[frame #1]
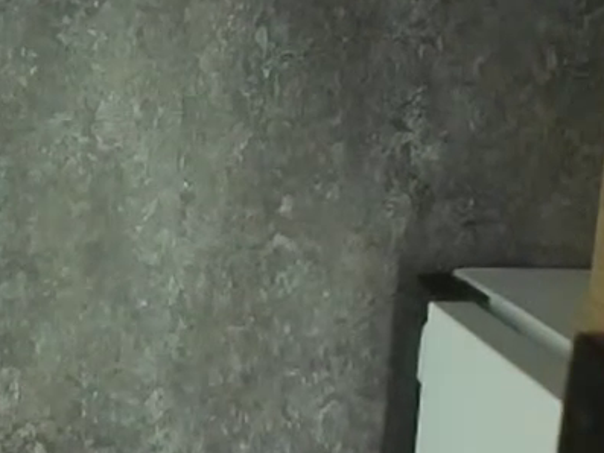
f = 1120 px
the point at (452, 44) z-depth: 1.044 metres
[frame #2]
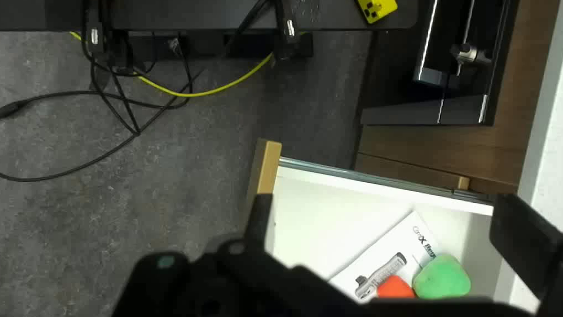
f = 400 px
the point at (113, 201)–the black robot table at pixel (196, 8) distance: 0.917 metres
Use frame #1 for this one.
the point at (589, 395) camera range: 0.166 metres
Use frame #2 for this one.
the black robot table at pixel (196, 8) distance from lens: 0.501 metres
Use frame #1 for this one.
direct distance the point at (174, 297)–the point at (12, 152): 0.200 metres
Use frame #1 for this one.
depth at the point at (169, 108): 0.993 metres
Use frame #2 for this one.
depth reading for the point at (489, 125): 0.611 metres
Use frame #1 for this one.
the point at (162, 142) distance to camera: 0.997 metres
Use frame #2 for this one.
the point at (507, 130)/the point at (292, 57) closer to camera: The point at (507, 130)
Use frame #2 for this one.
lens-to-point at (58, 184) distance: 1.242 metres
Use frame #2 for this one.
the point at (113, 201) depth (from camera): 1.262 metres
